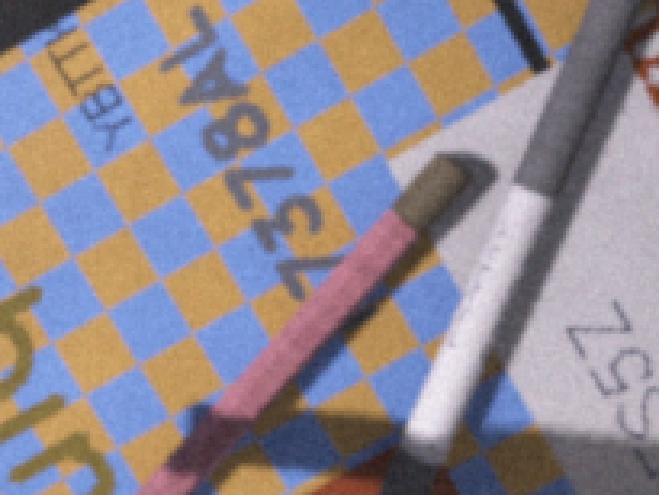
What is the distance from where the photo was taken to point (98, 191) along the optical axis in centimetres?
15.8

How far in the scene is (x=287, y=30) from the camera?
0.509ft

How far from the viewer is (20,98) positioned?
15.3 cm

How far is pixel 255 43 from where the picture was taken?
0.155 metres

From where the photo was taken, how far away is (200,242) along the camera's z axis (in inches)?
6.37

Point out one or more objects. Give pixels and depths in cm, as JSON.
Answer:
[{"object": "pen", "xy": [525, 213], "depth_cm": 15.8}, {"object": "pencil", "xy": [220, 432], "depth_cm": 16.2}]

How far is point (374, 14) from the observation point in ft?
0.512
